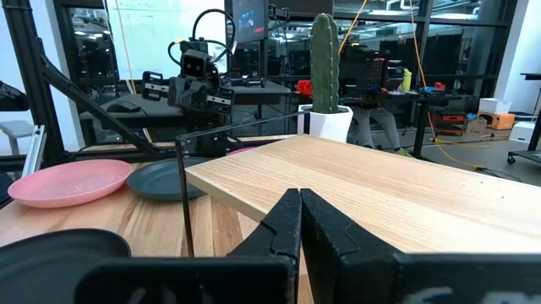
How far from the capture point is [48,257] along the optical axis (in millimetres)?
357

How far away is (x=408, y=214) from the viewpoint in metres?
0.198

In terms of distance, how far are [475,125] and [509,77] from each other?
963 mm

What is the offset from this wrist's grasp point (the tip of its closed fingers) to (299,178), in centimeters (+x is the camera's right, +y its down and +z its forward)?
(1.1, 0.6, 14.5)

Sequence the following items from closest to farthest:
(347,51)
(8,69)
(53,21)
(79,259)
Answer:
(79,259), (347,51), (8,69), (53,21)

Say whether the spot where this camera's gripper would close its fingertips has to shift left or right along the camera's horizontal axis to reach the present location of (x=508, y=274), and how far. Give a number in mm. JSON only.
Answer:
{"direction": "right", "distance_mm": 19}

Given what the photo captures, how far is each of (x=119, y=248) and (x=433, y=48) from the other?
17.797ft

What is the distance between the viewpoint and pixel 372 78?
252.5cm

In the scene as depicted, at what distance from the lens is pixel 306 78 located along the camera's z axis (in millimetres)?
3969

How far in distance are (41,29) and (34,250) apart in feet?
12.608

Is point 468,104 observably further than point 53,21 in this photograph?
Yes

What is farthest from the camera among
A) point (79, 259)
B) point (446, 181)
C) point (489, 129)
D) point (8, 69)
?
point (489, 129)

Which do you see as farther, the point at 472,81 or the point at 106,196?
the point at 472,81

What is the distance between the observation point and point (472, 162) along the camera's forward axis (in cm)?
323.6

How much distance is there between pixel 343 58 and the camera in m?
2.419

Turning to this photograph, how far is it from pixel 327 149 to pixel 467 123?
5473mm

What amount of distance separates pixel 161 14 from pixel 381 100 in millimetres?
2654

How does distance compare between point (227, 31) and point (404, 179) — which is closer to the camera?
point (404, 179)

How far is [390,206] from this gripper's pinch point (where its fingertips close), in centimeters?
12.9

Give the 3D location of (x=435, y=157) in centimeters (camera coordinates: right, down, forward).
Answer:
(197.1, 6.0, 337.2)

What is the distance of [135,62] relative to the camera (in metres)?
3.243

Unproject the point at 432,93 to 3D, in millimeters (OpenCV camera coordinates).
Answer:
(1673, -638, 2922)

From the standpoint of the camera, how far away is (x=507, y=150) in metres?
3.683

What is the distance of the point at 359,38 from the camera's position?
412.0cm

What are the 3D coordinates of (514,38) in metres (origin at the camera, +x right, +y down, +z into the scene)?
(3.939, -1.895, 4.497)

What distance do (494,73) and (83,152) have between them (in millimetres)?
6198

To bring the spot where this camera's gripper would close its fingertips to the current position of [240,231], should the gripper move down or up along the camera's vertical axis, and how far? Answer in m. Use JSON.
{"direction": "down", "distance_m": 0.105}
